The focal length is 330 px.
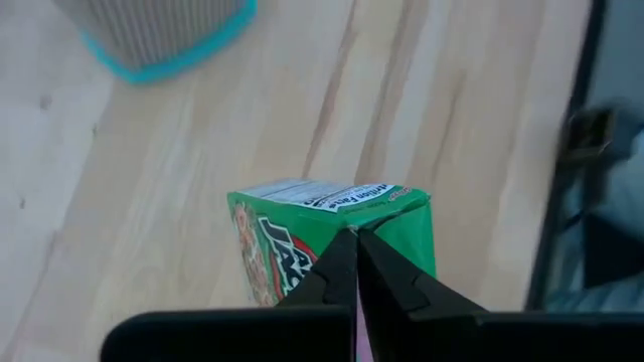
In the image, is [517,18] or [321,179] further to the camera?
[517,18]

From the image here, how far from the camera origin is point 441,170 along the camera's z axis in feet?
1.001

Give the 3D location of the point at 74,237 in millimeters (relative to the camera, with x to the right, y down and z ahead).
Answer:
(-215, 46, 277)

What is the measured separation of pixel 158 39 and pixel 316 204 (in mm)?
223

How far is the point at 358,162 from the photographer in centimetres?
30.0

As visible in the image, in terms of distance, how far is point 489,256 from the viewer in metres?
0.302

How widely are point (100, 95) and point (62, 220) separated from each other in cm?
11.5

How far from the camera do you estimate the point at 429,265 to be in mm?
126

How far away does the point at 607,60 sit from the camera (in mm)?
328

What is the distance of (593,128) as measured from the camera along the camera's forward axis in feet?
0.927

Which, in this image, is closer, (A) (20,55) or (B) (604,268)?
(A) (20,55)

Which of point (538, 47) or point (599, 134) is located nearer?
point (599, 134)

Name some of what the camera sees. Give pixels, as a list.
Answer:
- green box (327,236)

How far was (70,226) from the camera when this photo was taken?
27.8cm

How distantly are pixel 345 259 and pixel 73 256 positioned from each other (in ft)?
0.974

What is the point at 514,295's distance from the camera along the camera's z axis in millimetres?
301

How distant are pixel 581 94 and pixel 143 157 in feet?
1.392

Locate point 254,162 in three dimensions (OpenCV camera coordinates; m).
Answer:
(-0.064, -0.020, 0.293)
